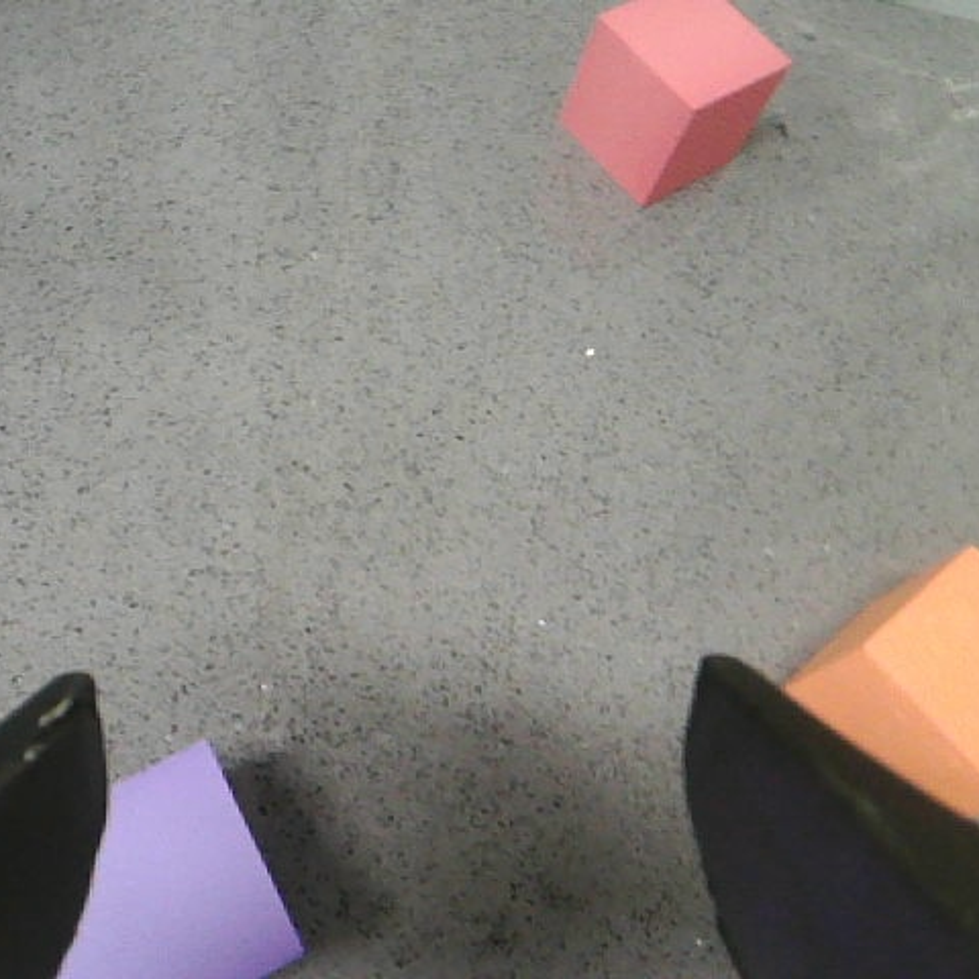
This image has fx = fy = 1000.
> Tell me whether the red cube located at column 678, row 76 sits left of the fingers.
no
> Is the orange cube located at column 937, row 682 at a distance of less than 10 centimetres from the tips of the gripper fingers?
no
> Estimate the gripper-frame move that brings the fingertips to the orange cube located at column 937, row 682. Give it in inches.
right: 6.3 inches, down: 3.8 inches, forward: 6.5 inches
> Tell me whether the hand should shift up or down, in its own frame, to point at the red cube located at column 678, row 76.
up
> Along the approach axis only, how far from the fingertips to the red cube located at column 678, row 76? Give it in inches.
approx. 13.6 inches
